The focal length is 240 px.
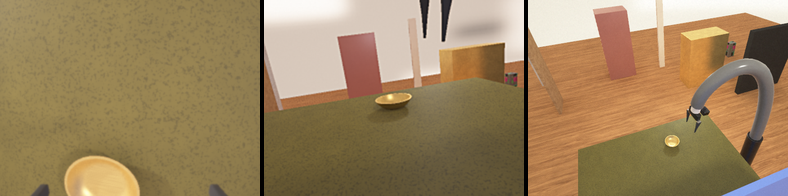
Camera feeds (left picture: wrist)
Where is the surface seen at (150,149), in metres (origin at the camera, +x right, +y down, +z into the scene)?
(0.023, 0.058, 0.258)

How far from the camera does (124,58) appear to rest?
239 millimetres

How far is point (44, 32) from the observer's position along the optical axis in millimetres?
245

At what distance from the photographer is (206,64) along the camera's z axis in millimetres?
228

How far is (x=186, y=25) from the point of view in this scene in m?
0.223

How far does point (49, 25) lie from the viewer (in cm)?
24.2

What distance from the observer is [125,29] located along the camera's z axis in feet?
0.762

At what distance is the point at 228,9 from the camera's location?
0.697ft

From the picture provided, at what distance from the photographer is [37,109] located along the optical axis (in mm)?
267

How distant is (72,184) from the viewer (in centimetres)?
26.5
